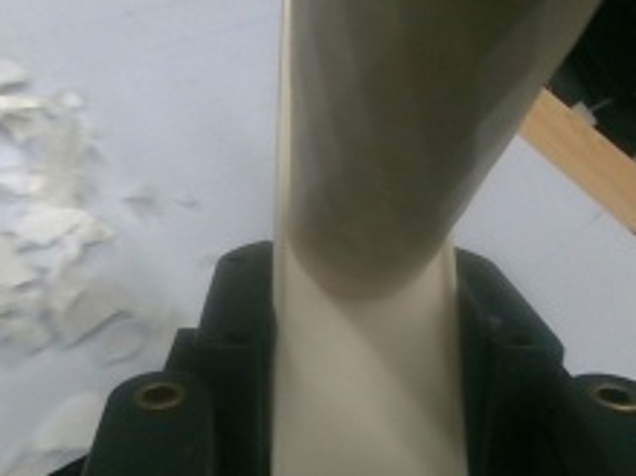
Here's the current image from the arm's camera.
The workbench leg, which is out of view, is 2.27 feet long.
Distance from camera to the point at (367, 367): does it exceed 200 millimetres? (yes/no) No
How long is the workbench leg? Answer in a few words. 2.27 feet
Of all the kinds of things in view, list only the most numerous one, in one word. flakes
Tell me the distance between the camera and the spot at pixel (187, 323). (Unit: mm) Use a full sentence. Looking through the camera, the spot at pixel (187, 323) is about 236 millimetres away.
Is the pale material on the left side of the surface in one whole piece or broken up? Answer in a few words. broken up
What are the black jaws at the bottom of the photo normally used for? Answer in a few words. gripping objects
